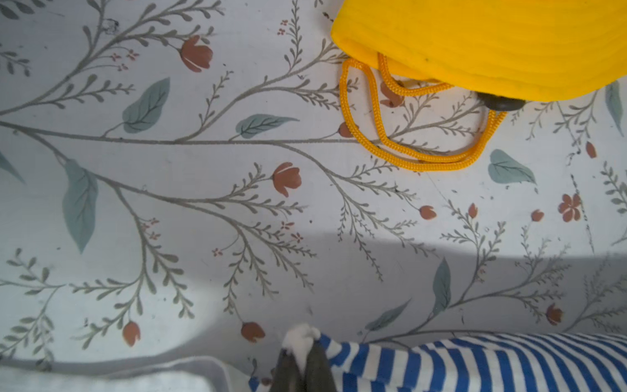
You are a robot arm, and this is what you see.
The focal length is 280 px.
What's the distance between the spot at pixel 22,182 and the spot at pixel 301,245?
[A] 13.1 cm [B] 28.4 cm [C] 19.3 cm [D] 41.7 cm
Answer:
[A]
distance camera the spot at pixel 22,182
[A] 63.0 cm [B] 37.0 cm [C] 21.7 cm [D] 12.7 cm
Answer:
[D]
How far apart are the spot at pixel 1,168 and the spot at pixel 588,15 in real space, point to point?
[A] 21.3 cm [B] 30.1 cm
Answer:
[B]
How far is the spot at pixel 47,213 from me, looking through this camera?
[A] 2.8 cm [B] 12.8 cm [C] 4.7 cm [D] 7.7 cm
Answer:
[B]
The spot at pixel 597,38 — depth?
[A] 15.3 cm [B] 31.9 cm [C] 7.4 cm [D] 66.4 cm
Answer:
[A]
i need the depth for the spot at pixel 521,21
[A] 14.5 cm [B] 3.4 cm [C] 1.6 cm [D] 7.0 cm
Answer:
[A]
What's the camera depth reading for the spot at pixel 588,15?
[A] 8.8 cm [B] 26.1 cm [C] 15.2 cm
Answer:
[C]
